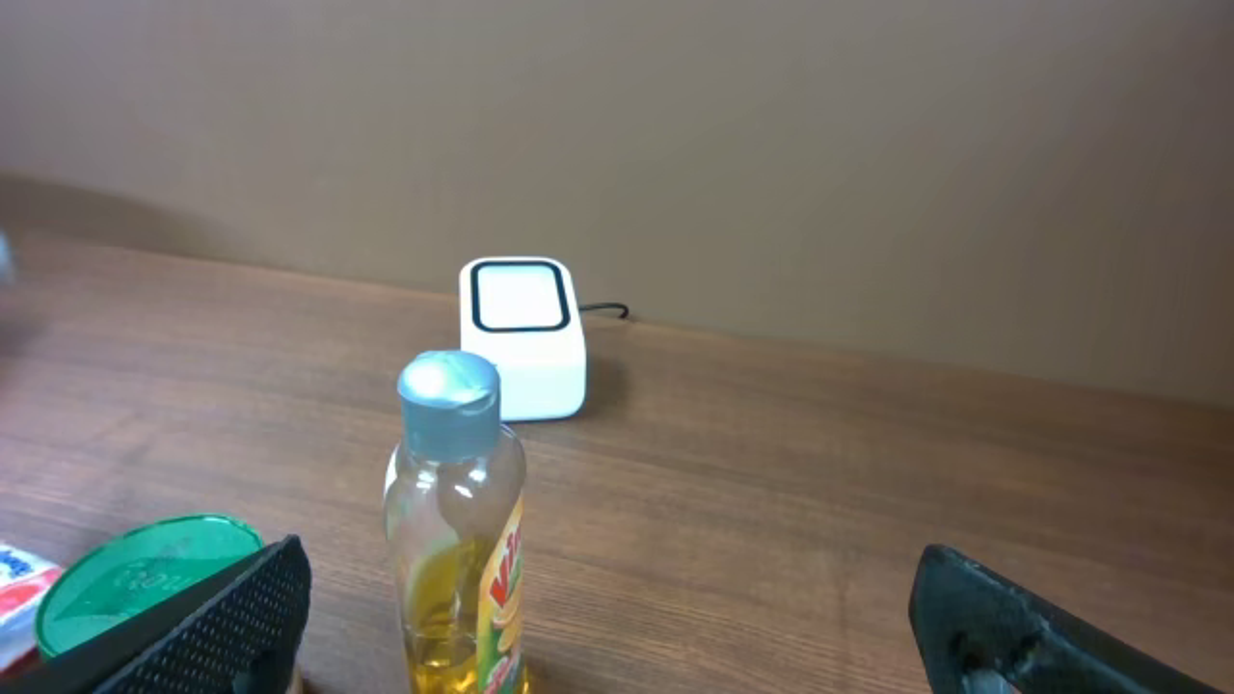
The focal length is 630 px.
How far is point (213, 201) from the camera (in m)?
0.697
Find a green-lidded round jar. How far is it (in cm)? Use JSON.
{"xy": [178, 550], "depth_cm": 22.4}
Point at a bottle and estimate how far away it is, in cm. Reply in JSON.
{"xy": [456, 490], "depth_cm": 19.7}
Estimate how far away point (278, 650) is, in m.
0.087
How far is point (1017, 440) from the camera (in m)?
0.485
